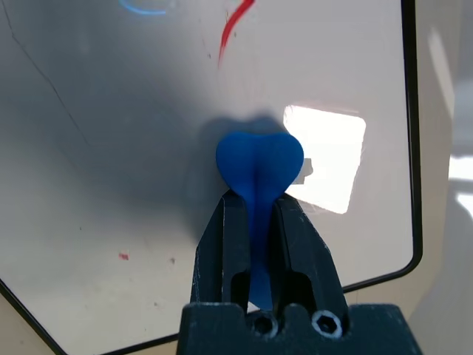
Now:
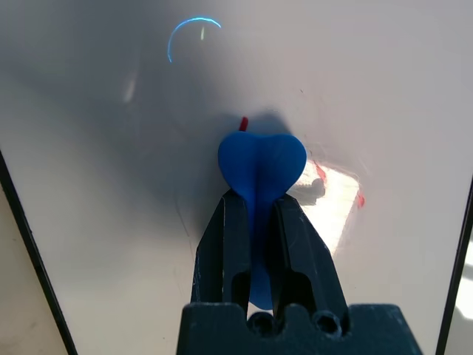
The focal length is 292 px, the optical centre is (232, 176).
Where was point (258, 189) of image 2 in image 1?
moved
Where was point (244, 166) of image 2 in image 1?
moved
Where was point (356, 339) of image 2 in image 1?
on the gripper
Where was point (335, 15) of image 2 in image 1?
out of view
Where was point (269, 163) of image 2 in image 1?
moved
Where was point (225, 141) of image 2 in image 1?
moved
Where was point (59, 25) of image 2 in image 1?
out of view
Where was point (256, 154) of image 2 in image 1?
moved
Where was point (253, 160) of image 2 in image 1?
moved
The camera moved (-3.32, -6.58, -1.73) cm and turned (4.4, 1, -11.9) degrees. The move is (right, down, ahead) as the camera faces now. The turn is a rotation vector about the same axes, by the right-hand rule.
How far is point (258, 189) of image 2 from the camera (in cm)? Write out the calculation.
Match in image 1: it moved, so can't triangulate
Depth ≈ 11.5 cm
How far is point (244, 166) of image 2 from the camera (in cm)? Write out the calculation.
Match in image 1: it moved, so can't triangulate
Depth ≈ 11.4 cm
